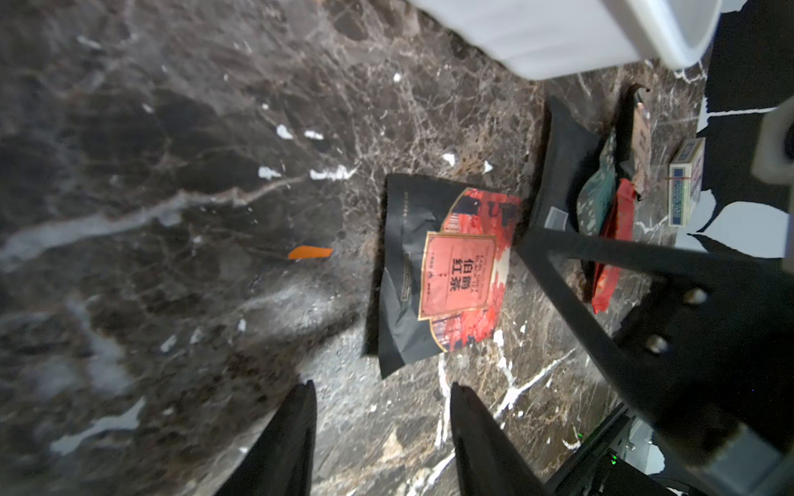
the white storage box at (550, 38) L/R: Right.
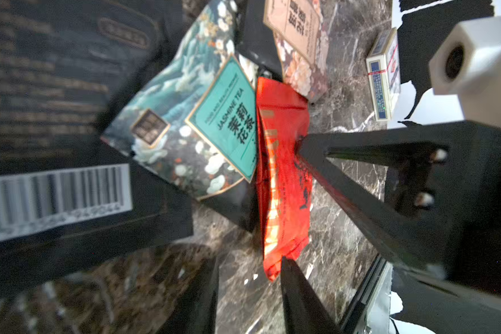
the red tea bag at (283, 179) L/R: Right.
